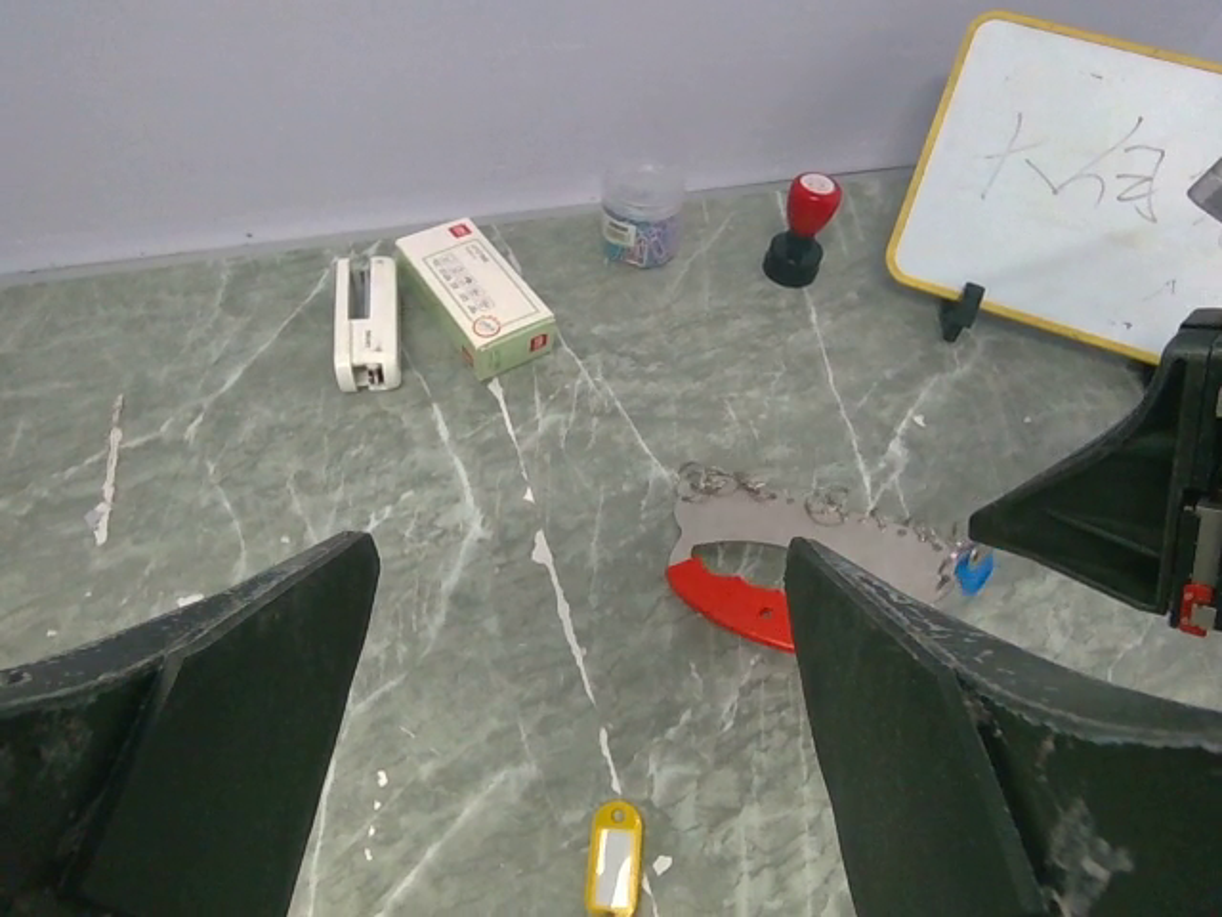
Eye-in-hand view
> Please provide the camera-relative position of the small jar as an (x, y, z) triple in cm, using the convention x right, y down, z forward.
2.3, -19.0, 52.2
